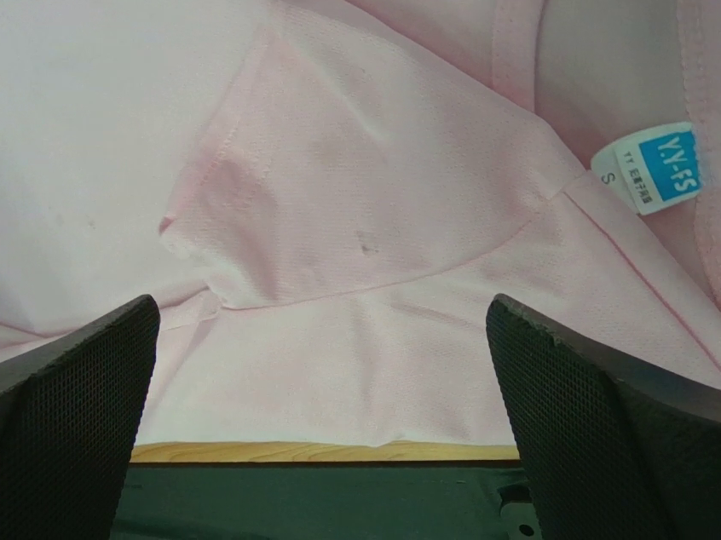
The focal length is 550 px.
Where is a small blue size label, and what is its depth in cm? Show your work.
Pixel: (662, 166)
Endpoints: (637, 132), (661, 209)
Apparent span = sqrt((661 - 637)^2 + (209 - 132)^2) = 81 px
Physical span: about 2.6 cm
Depth = focal length * physical span / apparent span = 550 * 2.6 / 81 = 17.7 cm
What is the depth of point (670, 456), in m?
0.068
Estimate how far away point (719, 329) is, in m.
0.178
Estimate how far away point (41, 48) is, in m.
0.290
